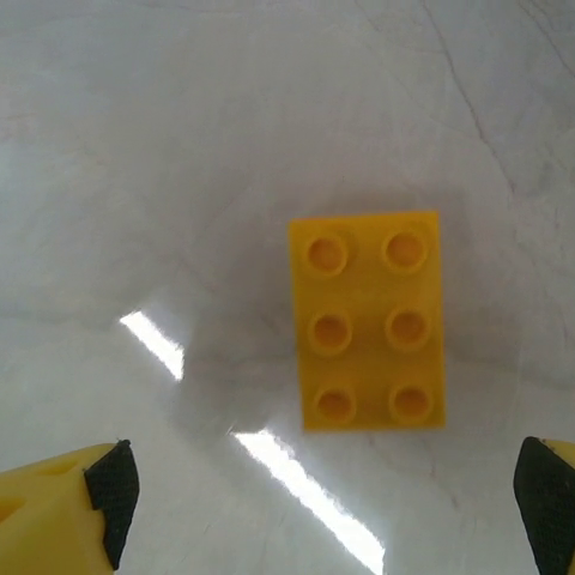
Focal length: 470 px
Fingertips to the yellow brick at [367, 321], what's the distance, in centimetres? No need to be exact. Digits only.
3
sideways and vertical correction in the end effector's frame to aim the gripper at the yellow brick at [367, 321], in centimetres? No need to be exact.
right 1 and up 2
